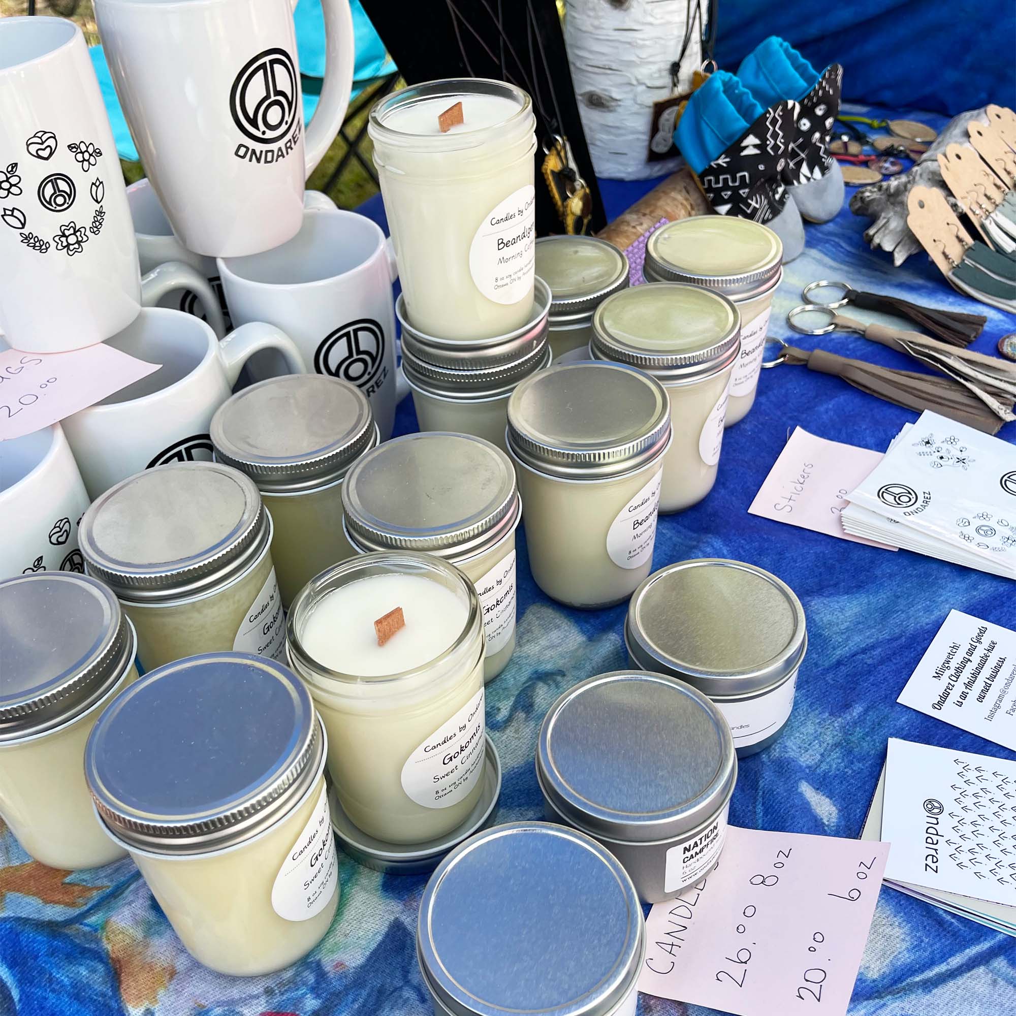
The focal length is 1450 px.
Length of the glass candle jar at [221, 807]?
approx. 104 mm
Teleop here, how wide is the glass candle jar at [221, 807] so I can set the jaws?
approx. 71 mm
For a 100 mm opening, is the silver candle tin at [640, 774] narrow enough? Return a boolean.
true
gripper aperture needed for the ondarez logo on mug at [266, 106]?
approx. 28 mm
Looking at the picture, what's the actual width of the mug handle at [256, 343]?
approx. 33 mm
I'd like the real length of the ondarez logo on mug at [266, 106], please.
approx. 46 mm
